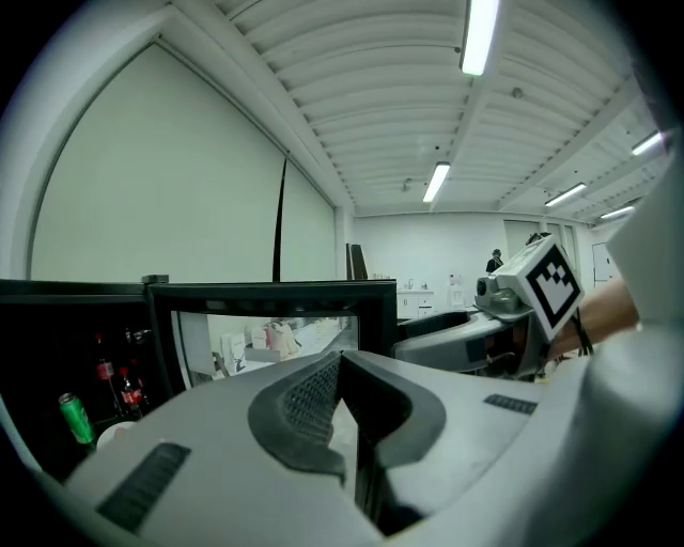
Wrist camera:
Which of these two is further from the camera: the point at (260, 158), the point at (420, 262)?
The point at (420, 262).

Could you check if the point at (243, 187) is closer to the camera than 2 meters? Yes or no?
Yes.

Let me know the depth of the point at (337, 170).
2.59 meters.

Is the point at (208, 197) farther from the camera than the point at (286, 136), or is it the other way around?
The point at (286, 136).

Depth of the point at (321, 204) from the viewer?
2.75 meters.

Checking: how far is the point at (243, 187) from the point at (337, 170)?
1.95 meters.

